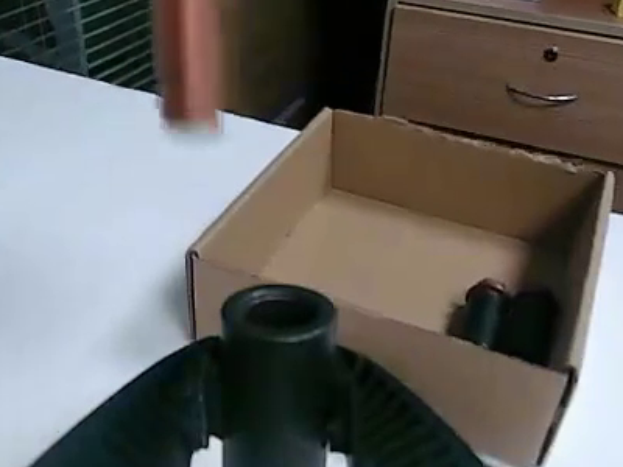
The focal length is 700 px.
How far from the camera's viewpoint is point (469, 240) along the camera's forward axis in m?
0.381

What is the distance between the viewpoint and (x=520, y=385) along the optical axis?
0.810ft

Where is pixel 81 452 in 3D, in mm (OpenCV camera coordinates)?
(-33, 31, 98)

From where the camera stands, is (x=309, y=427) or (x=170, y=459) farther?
(x=309, y=427)

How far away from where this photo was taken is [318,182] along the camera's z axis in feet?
1.299

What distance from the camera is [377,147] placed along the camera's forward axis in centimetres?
39.2

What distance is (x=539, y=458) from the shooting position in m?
0.265

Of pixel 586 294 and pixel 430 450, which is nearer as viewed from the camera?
pixel 430 450

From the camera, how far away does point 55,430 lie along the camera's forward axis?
262 mm

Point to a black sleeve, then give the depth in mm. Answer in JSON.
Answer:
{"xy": [276, 397], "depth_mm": 118}

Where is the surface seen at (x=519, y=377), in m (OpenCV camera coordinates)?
(0.073, 0.050, 0.246)

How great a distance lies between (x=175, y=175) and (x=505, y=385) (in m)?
0.245

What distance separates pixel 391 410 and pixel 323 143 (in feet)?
0.938

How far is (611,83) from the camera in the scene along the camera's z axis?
1058 mm

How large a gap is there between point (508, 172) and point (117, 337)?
0.699 feet

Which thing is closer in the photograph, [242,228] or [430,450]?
[430,450]

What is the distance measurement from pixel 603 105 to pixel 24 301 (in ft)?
3.213

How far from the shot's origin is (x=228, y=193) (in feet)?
1.340
